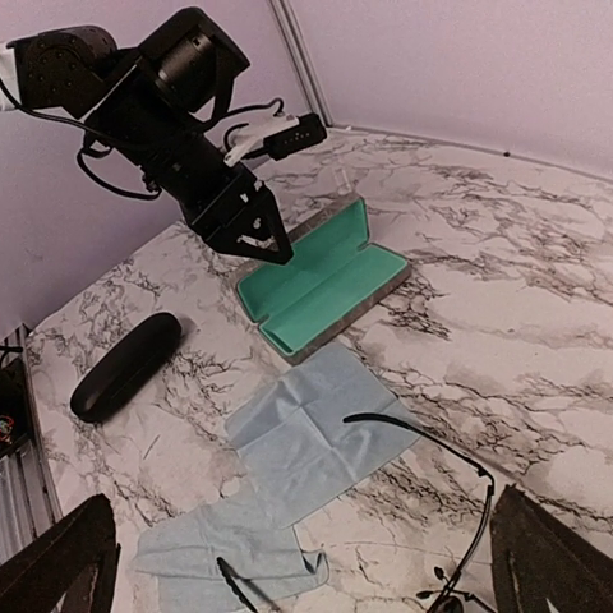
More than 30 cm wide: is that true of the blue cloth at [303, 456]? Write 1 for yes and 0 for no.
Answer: 0
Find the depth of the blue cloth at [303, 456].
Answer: The camera is 0.335 m from the blue cloth at [303, 456].
